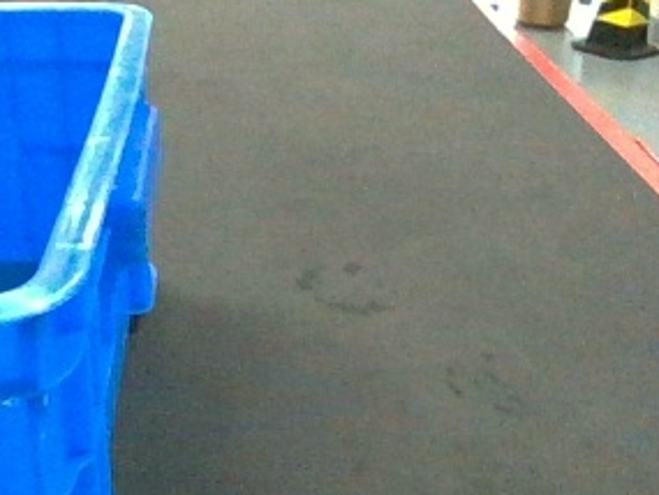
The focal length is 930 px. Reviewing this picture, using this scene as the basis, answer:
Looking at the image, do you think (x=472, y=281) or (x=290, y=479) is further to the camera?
(x=472, y=281)

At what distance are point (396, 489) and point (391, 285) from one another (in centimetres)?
20.3

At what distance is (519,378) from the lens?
52.4cm

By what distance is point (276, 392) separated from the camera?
19.39 inches

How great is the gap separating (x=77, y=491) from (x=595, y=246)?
486 millimetres

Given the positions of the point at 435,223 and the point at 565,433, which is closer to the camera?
the point at 565,433

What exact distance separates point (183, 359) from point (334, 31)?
758mm

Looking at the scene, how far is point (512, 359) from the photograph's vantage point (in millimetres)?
542

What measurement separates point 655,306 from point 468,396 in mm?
176

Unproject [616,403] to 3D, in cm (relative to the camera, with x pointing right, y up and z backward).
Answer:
(15.1, -8.4, -50.8)

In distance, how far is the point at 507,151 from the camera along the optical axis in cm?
86.2

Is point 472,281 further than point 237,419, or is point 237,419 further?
point 472,281

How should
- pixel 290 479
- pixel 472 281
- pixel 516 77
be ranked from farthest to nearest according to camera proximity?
pixel 516 77, pixel 472 281, pixel 290 479

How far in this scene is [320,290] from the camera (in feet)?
1.966

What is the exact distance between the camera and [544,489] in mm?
440

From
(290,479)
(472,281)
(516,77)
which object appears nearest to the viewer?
(290,479)

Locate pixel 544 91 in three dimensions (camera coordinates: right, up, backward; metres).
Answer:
(0.220, 0.160, -1.018)

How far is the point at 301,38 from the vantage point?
116.1cm

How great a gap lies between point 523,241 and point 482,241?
30 mm

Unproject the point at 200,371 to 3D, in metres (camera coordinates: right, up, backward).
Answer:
(-0.071, -0.068, -0.502)

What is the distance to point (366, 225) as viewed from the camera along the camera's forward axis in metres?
0.699

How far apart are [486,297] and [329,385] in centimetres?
15.3

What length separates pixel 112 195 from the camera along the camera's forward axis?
33.4cm
